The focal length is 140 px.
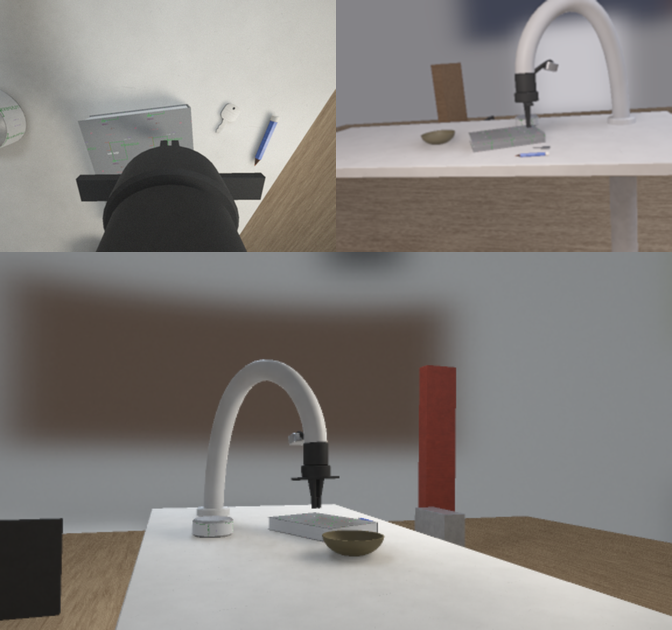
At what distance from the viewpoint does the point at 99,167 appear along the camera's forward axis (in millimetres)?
195

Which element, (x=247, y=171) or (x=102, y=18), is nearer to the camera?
(x=102, y=18)

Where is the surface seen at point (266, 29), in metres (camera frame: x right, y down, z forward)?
(0.122, -0.120, 0.171)

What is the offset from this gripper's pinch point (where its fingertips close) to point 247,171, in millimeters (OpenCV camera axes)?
(133, 55, 66)

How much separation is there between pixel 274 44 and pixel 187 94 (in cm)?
12.5

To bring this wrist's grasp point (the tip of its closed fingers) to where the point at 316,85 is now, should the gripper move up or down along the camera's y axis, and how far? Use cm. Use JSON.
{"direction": "up", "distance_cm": 7.9}

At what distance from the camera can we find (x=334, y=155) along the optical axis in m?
1.022

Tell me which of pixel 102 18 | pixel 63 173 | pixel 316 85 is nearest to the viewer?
pixel 102 18

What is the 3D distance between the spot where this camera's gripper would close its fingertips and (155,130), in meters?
0.027

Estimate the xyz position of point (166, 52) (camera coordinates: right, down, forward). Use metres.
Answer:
(-0.002, -0.095, 0.177)

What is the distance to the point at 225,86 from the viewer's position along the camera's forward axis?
0.191 metres

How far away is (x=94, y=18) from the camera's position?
0.541 ft

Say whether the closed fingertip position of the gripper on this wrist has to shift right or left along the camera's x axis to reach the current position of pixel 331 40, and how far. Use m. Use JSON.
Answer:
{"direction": "right", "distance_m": 0.205}

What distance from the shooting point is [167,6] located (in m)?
0.162

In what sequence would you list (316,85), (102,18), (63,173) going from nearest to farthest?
1. (102,18)
2. (316,85)
3. (63,173)

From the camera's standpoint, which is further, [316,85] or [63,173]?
[63,173]

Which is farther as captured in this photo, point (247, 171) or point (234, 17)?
point (247, 171)

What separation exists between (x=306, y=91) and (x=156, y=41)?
0.716 feet

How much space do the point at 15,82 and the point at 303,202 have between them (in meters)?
1.799

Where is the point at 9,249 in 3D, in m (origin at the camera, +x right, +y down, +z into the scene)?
(-0.329, 0.257, 0.288)

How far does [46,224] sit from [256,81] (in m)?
0.443

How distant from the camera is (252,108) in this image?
0.660 ft

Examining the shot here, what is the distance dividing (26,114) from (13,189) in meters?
0.149

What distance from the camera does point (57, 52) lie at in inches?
6.92

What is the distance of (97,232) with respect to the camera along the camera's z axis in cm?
27.5

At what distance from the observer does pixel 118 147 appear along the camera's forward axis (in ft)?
0.611

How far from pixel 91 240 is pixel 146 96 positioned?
316mm
